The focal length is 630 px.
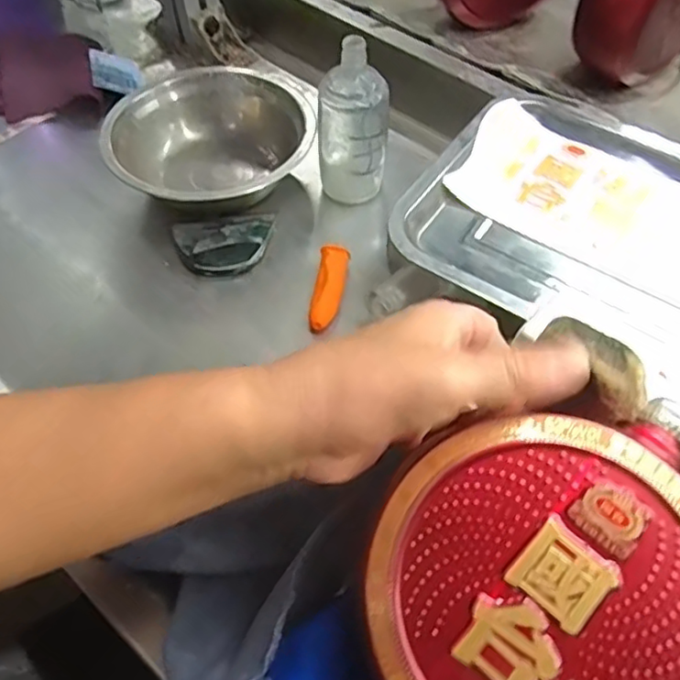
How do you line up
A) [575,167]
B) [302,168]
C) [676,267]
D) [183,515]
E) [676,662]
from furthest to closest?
[302,168] → [575,167] → [676,267] → [183,515] → [676,662]

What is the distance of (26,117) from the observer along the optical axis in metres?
0.582

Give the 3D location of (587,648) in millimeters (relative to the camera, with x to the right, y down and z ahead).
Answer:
(86, 107, 219)

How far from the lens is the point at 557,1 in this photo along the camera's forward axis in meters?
0.630

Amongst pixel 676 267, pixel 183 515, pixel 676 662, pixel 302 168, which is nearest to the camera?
pixel 676 662

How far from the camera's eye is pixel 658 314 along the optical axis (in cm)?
39.5

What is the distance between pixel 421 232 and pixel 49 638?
0.391 metres

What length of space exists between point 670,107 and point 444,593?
1.622 feet

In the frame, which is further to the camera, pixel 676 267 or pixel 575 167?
pixel 575 167

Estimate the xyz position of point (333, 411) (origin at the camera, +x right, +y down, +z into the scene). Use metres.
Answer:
(-0.002, 0.025, 0.225)

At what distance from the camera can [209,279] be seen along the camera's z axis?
1.550ft

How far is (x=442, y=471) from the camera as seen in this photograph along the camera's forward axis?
24.2 cm

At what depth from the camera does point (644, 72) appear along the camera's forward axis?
21.25 inches

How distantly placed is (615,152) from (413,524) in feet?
1.190

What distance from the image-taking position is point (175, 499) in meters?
0.239

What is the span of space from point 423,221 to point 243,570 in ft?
0.821

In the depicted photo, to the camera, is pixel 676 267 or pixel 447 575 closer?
pixel 447 575

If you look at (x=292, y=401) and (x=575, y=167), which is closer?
(x=292, y=401)

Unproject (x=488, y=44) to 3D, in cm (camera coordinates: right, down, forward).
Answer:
(14.1, -28.1, 60.1)

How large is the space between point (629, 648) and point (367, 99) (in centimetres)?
37.3

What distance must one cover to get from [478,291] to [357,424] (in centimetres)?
18.3

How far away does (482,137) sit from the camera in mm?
466

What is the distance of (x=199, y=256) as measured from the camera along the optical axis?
476mm
